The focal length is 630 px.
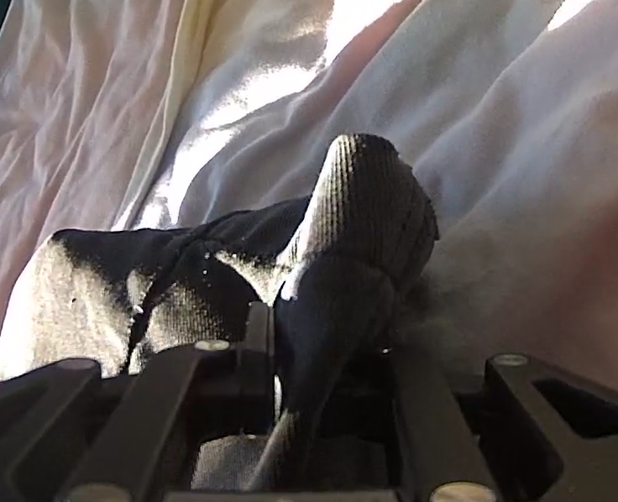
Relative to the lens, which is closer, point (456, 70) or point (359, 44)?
point (456, 70)

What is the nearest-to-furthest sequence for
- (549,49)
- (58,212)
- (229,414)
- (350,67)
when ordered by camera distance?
(229,414)
(549,49)
(350,67)
(58,212)

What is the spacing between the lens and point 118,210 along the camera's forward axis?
1.056 ft

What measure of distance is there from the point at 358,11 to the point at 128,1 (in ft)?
0.80

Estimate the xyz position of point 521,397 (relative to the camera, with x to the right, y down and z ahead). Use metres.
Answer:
(0.029, 0.021, 0.081)

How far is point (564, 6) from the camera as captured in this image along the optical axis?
15.8cm

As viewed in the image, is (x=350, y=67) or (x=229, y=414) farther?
(x=350, y=67)

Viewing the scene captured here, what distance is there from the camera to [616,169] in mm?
126

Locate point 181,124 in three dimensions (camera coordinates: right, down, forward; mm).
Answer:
(-64, -63, 308)

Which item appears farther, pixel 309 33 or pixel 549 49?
pixel 309 33

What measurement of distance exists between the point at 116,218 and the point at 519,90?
8.80 inches

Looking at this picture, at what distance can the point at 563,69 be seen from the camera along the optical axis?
151mm

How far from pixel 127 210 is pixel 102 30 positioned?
208 mm

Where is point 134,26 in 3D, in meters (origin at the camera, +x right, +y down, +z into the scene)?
(-0.118, -0.150, 0.393)

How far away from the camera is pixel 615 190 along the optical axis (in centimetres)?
12.5

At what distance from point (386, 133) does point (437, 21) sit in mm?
44

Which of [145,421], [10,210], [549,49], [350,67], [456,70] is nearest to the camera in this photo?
[145,421]

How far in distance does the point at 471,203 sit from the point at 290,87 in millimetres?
119

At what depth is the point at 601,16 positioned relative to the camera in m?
0.14

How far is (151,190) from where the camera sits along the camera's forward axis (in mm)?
304

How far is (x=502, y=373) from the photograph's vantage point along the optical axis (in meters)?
0.09

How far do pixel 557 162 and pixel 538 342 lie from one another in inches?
1.67

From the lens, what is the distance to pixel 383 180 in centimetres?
11.2
